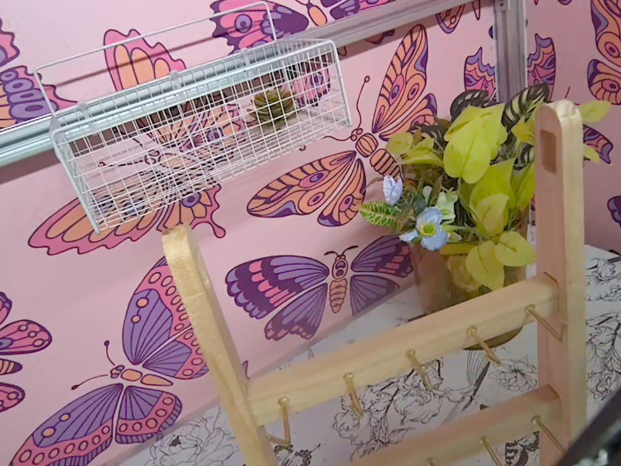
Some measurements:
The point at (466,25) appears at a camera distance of 74.1 cm.
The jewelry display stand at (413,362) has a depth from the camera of 27.4 cm.
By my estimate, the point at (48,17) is 50.1 cm from the camera.
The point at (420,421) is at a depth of 54.6 cm.
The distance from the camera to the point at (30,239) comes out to 54.0 cm.
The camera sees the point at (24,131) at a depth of 47.4 cm.
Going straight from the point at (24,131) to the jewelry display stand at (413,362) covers 43.0 cm.
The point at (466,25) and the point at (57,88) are 59.7 cm apart.
